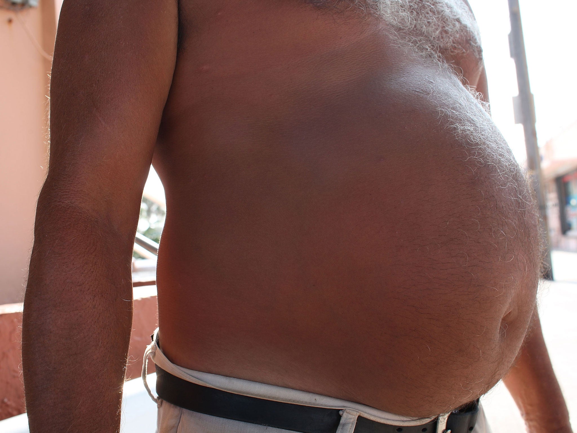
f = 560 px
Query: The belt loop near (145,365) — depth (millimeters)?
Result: Roughly 502 millimeters.
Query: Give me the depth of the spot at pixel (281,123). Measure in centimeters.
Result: That's 44.4 centimeters.
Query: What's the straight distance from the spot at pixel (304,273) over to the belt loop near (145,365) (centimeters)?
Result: About 19.0 centimeters.
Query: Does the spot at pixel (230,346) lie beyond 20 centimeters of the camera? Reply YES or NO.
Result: YES
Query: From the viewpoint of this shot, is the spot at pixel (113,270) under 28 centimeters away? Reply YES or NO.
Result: NO
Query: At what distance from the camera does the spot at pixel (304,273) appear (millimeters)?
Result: I'd estimate 414 millimeters.
